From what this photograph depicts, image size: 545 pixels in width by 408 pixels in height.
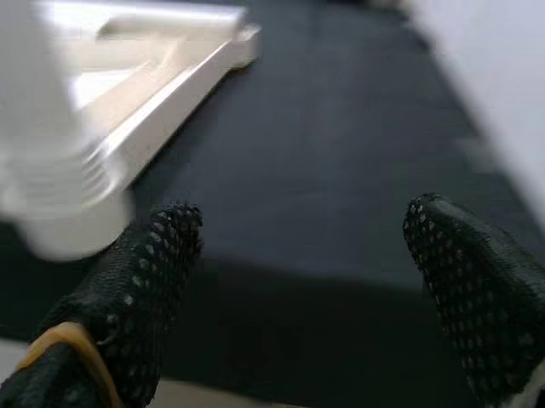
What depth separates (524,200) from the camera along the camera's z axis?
0.272 meters

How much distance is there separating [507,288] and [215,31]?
0.426 m

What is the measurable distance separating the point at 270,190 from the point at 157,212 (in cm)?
18.2

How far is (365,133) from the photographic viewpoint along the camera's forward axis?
0.347 metres

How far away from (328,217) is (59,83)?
17.3cm

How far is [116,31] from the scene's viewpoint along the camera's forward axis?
0.414m

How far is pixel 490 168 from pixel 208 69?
28.9 cm

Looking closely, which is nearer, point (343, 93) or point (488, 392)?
point (488, 392)

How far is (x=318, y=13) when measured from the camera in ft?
2.540

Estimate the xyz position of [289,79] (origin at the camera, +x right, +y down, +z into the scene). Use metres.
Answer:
(0.022, -0.151, 0.429)

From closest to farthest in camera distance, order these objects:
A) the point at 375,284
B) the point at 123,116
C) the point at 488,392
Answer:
the point at 488,392
the point at 375,284
the point at 123,116

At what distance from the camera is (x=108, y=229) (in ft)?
0.669

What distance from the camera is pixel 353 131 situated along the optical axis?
34.7 centimetres

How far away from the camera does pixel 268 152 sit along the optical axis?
0.304m

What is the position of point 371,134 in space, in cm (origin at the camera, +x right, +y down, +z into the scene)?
(10.0, -6.6, 34.5)

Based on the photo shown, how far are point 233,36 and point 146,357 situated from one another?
42.4 cm

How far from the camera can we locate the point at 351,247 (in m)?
0.221

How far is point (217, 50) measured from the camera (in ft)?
1.294

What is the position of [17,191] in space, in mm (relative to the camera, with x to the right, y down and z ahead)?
(-133, -5, 183)

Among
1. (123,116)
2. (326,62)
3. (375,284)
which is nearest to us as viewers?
(375,284)

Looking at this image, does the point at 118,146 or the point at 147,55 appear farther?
the point at 147,55

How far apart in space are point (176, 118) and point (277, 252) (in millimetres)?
169
